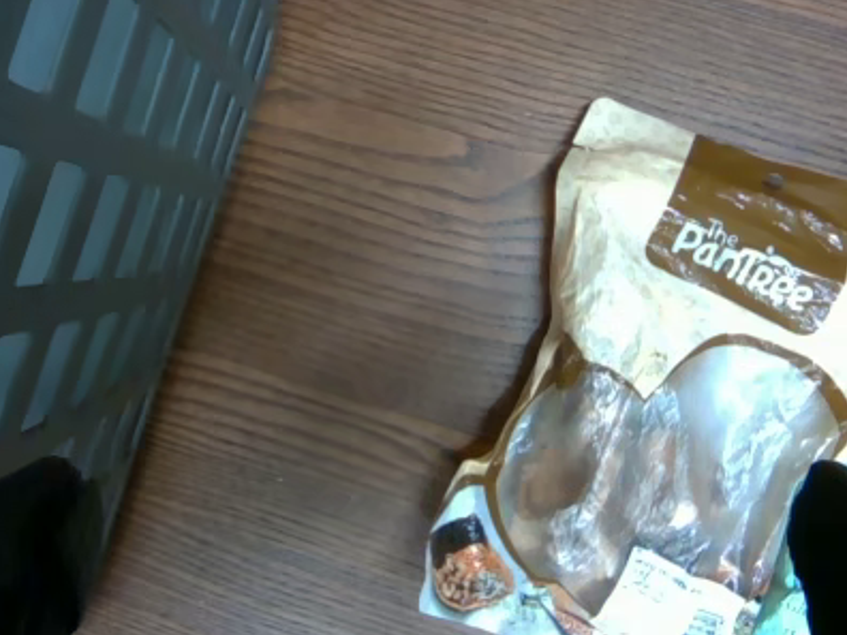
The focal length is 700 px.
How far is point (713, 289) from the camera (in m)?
0.261
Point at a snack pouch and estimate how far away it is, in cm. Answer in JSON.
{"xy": [764, 287], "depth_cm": 25.9}
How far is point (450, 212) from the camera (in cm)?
30.2
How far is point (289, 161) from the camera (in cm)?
30.5
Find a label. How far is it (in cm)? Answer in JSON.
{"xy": [758, 227], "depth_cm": 26.2}
